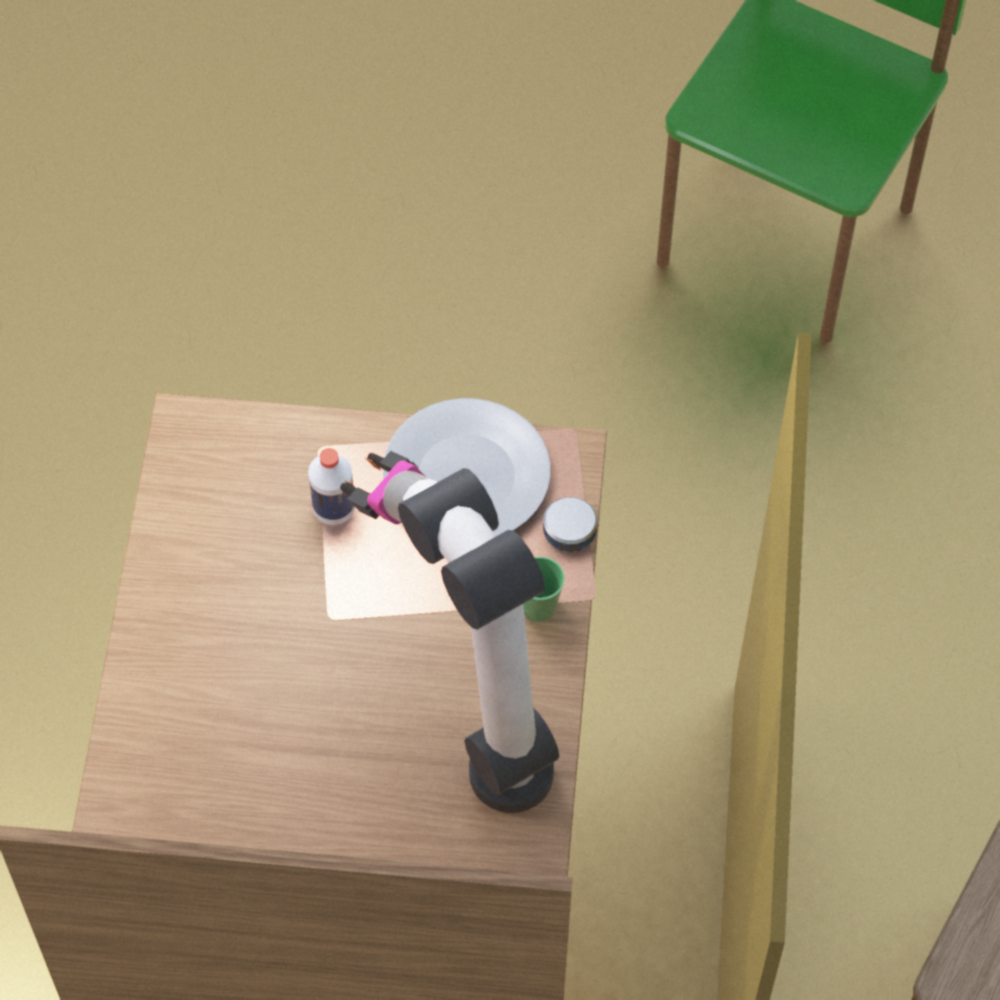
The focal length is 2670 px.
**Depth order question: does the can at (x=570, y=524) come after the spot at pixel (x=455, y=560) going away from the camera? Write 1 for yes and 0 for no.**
1

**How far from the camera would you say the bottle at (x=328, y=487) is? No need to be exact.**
4.1 meters.

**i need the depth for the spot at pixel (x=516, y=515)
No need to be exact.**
4.2 meters.

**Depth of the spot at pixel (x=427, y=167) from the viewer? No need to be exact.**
5.7 meters.

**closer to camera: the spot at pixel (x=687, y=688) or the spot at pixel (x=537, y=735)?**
The spot at pixel (x=537, y=735).

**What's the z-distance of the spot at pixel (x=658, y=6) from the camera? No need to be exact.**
5.9 meters.

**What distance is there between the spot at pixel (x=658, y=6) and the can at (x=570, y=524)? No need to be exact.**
2.1 meters.

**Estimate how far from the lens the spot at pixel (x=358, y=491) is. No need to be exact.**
3.8 meters.

